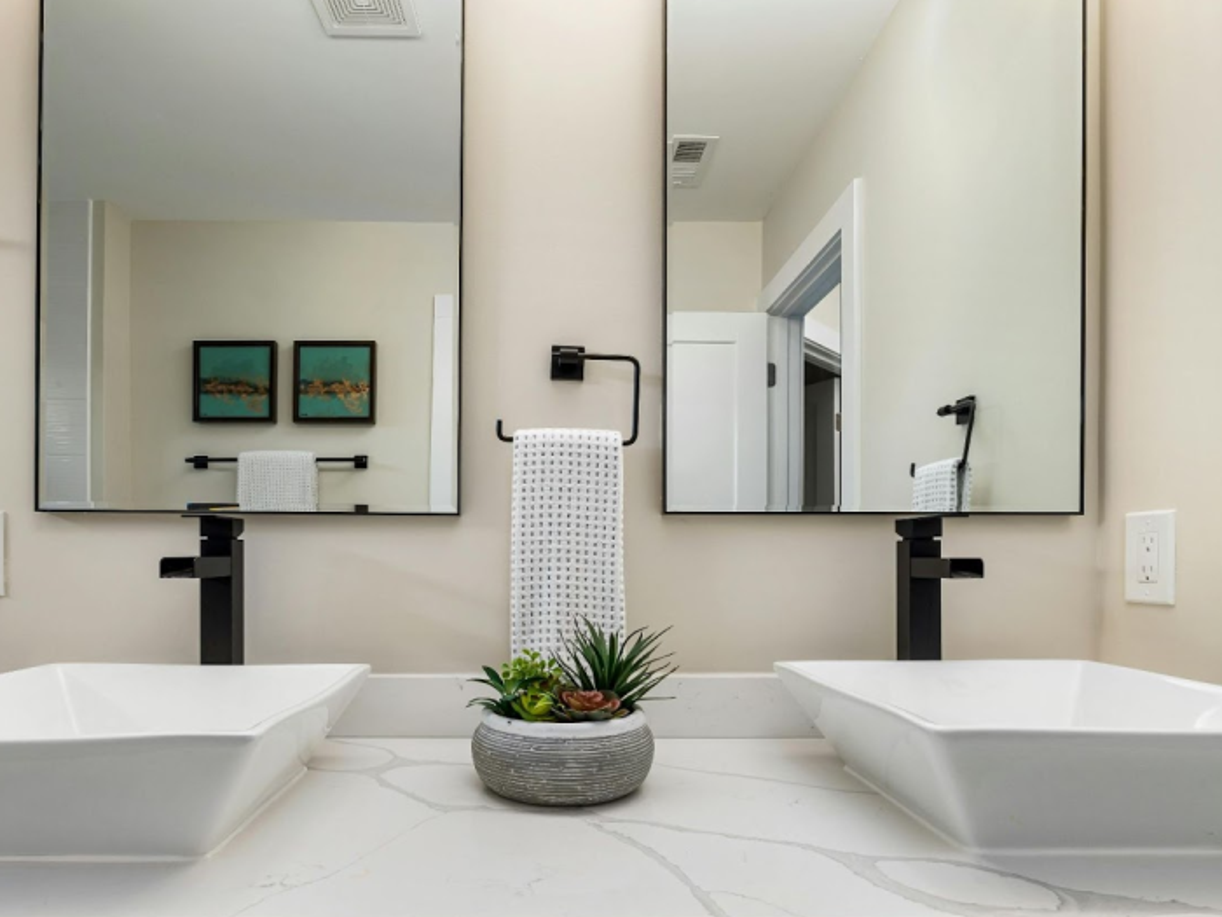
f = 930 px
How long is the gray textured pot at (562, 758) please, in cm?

Best guess, 16.2 cm.

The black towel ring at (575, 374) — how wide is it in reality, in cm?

That'd be about 18.3 cm.

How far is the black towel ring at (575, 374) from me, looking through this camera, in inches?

The camera is 45.8 in from the black towel ring at (575, 374).

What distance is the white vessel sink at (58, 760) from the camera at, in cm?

It's 65.1 cm away.

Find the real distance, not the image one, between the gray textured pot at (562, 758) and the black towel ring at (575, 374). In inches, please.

Roughly 21.0 in in a straight line.

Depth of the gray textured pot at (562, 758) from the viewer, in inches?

I'd say 32.8 in.

